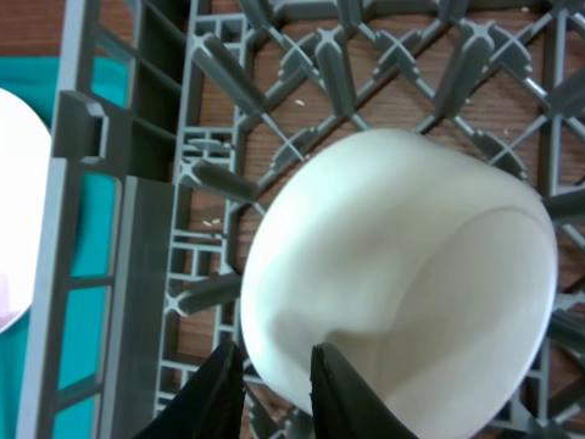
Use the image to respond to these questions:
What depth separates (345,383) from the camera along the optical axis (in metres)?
0.071

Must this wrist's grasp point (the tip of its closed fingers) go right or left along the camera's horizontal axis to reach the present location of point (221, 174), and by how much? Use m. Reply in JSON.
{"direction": "left", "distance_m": 0.027}

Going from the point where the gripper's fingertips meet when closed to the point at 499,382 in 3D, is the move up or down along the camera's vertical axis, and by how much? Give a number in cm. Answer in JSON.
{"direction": "down", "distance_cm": 2.1}

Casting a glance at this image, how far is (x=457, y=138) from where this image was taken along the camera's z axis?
0.212 m

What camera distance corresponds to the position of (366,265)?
10.5 cm

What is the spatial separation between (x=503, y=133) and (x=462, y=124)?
0.022 metres

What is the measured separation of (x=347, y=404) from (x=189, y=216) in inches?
7.91

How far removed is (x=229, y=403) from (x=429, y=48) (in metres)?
0.212

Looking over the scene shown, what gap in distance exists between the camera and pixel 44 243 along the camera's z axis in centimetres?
15.6

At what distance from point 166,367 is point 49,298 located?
10.1 cm

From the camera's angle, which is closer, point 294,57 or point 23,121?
point 294,57

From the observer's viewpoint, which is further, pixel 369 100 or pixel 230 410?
pixel 369 100

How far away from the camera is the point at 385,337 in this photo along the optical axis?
0.350 feet

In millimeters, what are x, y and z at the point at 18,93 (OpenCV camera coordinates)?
(-209, -96, 290)

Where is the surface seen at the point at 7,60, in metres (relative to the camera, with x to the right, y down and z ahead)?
(-0.211, -0.118, 0.281)

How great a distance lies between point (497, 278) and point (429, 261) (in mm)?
29

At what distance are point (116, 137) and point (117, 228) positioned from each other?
0.045 m

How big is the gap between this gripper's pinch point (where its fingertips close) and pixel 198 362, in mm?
157

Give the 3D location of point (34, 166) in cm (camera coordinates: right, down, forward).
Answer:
(-18.6, -3.8, 27.5)

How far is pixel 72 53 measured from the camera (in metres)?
0.160

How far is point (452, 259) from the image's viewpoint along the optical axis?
0.358 feet

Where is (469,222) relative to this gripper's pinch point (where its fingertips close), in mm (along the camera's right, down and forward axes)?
(52, -34, 12)

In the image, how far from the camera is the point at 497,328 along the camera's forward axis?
0.127 metres

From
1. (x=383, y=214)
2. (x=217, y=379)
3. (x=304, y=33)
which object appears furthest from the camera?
(x=304, y=33)

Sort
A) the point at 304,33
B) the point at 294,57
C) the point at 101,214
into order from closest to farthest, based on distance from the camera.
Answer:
the point at 294,57 → the point at 304,33 → the point at 101,214

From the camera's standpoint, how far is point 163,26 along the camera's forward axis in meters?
0.220
